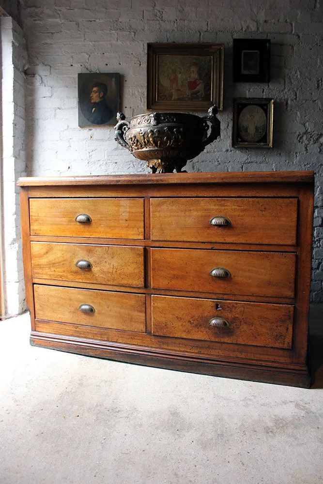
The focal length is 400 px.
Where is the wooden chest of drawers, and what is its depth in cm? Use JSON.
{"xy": [173, 271], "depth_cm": 195.3}
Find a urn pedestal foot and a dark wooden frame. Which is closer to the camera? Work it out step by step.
Urn pedestal foot: at (166, 165), depth ≈ 214.8 cm
Dark wooden frame: at (185, 52), depth ≈ 268.0 cm
Compare the depths: 214.8 < 268.0
Closer to the camera: urn pedestal foot
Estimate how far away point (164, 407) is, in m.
1.718
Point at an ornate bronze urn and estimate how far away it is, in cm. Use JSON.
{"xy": [166, 137], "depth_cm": 204.0}
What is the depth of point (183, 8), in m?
2.689
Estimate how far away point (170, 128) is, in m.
2.023
